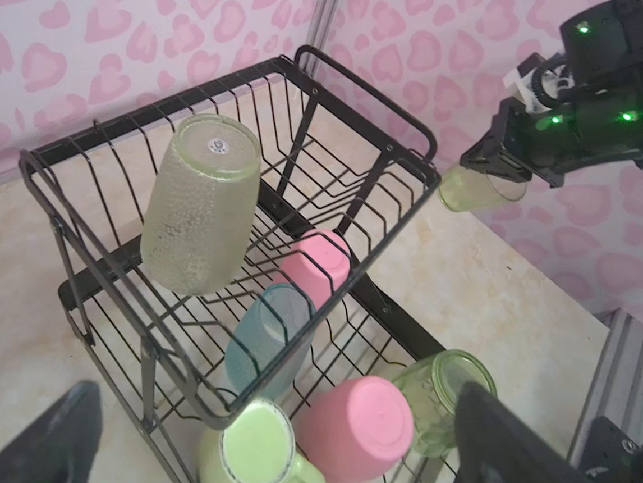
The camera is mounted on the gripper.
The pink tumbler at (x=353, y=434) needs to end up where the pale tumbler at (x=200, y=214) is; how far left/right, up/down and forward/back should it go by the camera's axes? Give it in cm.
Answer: left 10.7 / up 17.1 / back 8.1
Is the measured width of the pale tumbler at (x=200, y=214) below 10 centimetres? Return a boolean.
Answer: True
